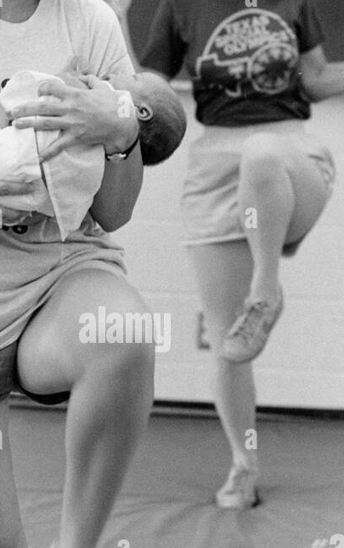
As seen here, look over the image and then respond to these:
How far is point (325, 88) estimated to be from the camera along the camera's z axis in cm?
394

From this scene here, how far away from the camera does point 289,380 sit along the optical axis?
4623 millimetres

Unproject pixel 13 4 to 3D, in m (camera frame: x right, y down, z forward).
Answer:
(-0.20, -0.33, 1.81)

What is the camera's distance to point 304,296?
181 inches

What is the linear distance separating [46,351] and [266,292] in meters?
1.96

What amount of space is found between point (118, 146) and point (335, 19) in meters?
2.84

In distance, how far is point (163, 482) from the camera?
3875mm

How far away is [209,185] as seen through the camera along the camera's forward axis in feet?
12.7

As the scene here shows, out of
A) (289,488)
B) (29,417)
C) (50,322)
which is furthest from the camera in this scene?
(29,417)

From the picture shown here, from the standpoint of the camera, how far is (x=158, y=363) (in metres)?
4.62

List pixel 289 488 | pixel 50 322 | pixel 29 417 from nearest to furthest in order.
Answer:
1. pixel 50 322
2. pixel 289 488
3. pixel 29 417

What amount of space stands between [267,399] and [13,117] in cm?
303

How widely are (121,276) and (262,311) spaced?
1.83 metres

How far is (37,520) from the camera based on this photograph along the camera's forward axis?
351cm

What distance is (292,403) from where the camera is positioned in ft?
15.2

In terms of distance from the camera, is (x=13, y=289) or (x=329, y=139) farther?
(x=329, y=139)

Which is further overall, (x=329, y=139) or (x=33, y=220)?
(x=329, y=139)

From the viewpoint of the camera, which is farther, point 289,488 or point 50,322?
point 289,488

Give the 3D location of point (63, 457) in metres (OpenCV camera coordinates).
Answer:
(-0.31, 0.52, 4.08)

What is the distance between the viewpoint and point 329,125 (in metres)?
4.53

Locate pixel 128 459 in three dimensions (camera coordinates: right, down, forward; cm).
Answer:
(-5, 23, 179)

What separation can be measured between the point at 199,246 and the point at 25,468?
795mm

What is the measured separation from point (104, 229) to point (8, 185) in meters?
0.24
